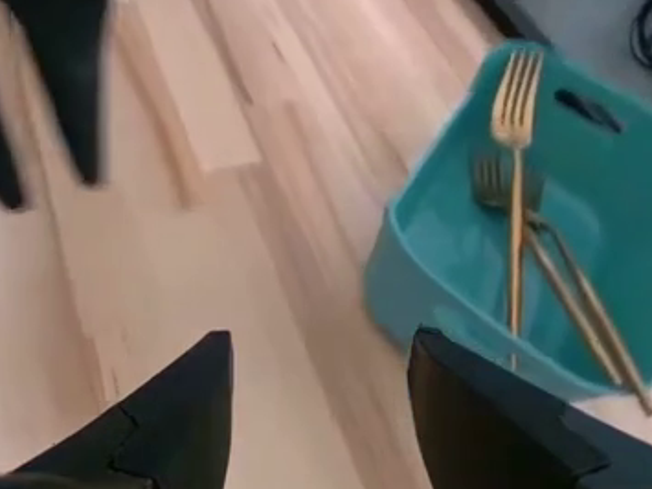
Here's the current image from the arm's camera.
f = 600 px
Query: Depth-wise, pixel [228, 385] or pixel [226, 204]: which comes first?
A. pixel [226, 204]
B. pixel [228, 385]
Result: B
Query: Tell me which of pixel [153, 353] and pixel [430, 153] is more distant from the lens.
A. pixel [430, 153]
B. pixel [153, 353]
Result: A
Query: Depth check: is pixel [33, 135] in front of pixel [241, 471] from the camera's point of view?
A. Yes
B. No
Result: B
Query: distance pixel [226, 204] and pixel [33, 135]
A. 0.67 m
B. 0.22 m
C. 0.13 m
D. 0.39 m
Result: C
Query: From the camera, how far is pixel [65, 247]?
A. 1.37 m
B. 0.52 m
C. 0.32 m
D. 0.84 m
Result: C
